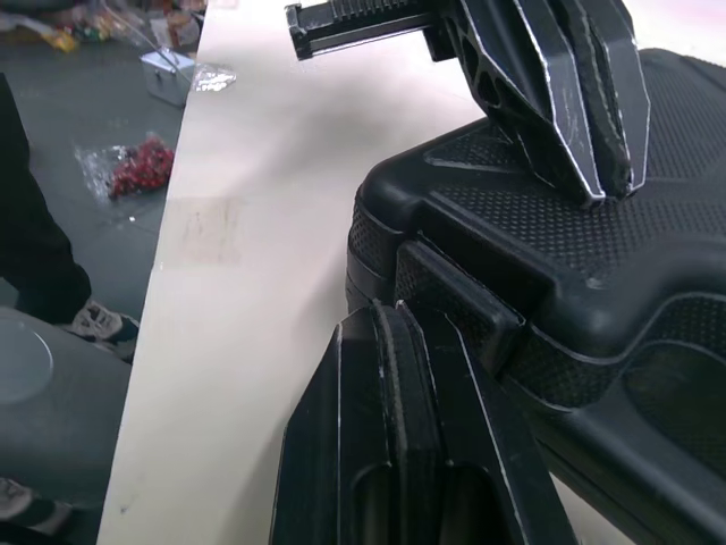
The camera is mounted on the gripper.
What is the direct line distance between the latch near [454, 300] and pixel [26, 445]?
~0.30 m
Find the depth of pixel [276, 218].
~0.20 m
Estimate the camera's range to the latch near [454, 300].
~0.09 m
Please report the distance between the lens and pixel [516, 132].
~0.10 m
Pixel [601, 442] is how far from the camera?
~0.08 m
